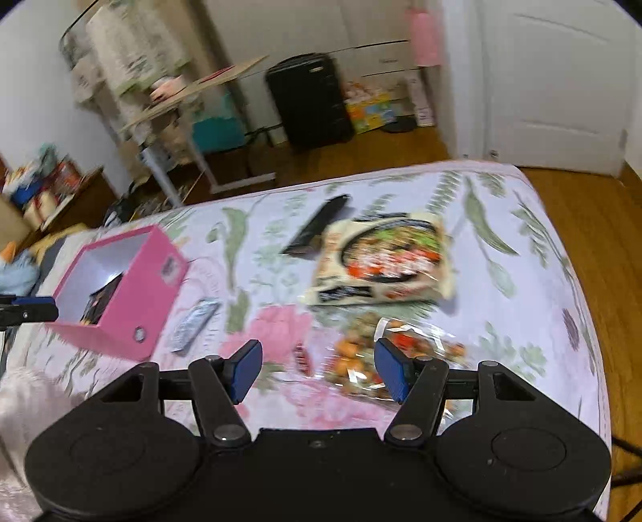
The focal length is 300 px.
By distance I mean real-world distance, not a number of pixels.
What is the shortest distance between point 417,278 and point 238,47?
1691 millimetres

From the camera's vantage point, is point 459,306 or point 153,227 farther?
point 153,227

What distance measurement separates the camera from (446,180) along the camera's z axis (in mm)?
460

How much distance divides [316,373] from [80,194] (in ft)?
4.896

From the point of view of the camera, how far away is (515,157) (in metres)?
1.044

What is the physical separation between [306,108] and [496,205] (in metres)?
1.324

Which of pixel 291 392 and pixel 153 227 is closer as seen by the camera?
pixel 291 392

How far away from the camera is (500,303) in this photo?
0.298 m

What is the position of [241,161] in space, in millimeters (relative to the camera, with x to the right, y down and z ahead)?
(-436, -663, 1578)

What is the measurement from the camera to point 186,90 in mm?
923

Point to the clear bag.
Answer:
(361, 353)

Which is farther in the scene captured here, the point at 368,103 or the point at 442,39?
the point at 368,103

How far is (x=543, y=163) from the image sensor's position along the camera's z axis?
3.313 ft

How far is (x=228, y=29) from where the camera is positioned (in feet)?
3.816

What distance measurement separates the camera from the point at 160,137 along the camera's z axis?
4.713 feet

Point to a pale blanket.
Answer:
(28, 401)

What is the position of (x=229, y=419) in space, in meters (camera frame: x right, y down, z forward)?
(-0.020, 0.032, 0.061)

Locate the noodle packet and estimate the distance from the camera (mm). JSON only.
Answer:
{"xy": [384, 261], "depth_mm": 332}

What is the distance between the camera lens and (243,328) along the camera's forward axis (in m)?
0.388

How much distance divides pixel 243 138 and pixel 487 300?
1641 millimetres
